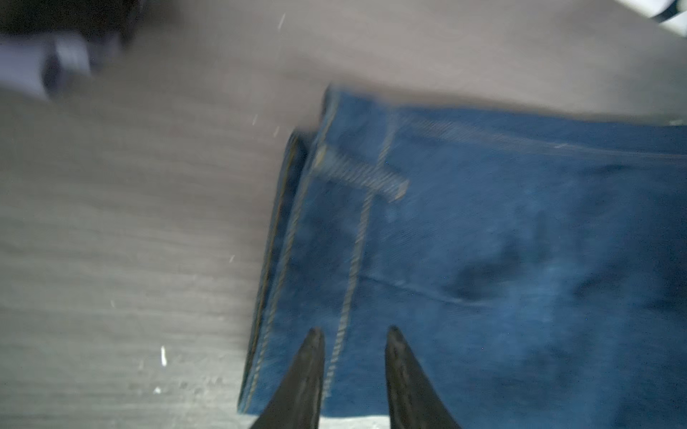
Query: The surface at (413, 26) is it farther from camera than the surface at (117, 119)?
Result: yes
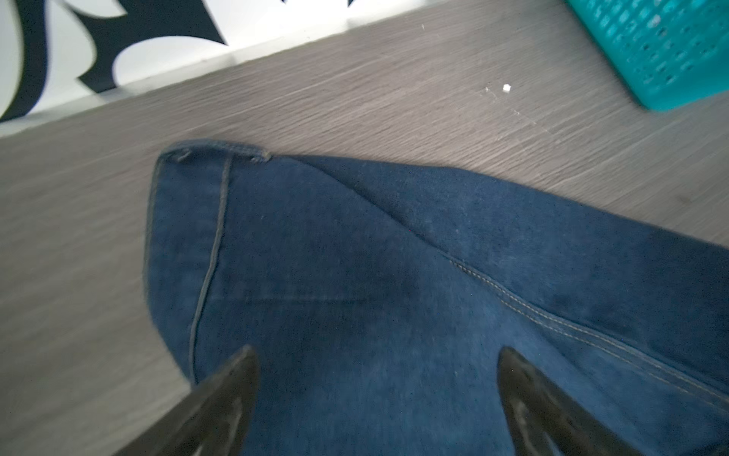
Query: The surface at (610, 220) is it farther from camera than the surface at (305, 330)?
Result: yes
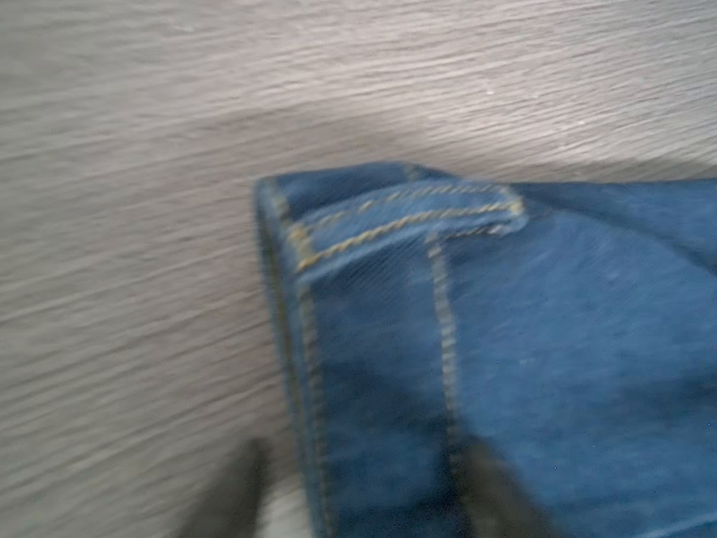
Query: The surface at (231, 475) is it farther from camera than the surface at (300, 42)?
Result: no
